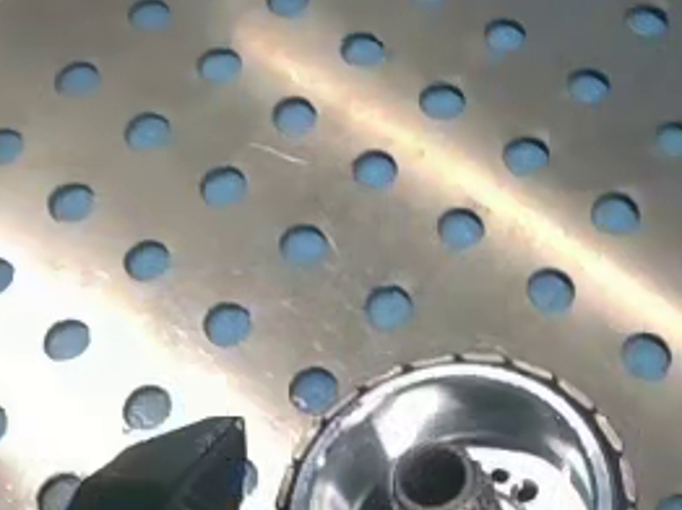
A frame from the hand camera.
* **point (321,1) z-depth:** 17.3 cm
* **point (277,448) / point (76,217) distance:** 4.8 cm
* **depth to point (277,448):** 13.8 cm
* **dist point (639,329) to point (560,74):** 4.5 cm
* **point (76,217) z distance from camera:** 15.7 cm
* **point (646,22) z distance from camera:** 16.8 cm
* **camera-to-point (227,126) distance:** 16.2 cm
